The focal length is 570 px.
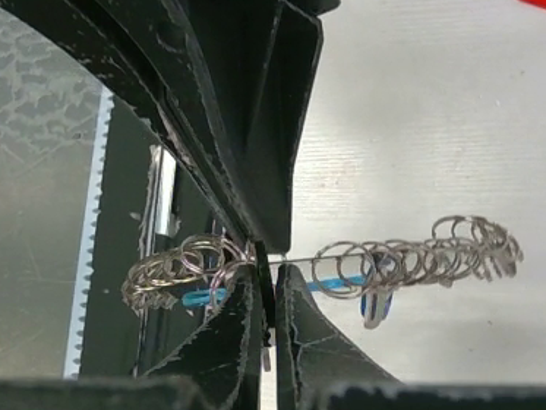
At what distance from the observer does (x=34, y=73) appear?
520mm

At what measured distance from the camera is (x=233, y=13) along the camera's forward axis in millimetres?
171

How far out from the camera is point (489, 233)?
35.8cm

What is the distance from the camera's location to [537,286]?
0.348m

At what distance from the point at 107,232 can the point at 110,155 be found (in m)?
0.064

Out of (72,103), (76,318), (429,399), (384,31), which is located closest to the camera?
(429,399)

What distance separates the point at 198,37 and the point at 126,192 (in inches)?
12.49

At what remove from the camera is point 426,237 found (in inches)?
14.83

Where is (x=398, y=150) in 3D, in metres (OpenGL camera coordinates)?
(0.087, 0.038, -0.396)

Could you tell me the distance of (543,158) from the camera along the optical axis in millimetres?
363

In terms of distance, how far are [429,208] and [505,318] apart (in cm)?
8.4

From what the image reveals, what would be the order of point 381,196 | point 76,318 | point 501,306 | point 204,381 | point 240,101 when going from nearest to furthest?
1. point 204,381
2. point 240,101
3. point 501,306
4. point 381,196
5. point 76,318

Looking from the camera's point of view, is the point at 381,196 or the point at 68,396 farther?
the point at 381,196

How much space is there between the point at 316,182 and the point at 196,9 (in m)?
0.259

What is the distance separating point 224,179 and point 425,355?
0.242m

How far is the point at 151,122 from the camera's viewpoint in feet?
0.563

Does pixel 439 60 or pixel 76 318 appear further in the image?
pixel 76 318

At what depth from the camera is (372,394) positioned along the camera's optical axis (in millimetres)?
34

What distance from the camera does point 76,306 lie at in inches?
17.86

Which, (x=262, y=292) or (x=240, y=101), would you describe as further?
(x=240, y=101)

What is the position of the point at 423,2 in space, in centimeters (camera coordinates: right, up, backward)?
(10.9, 14.7, -41.3)

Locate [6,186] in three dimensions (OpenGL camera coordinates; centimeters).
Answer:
(-23.4, 1.6, -50.3)

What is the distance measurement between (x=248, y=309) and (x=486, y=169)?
30.5cm
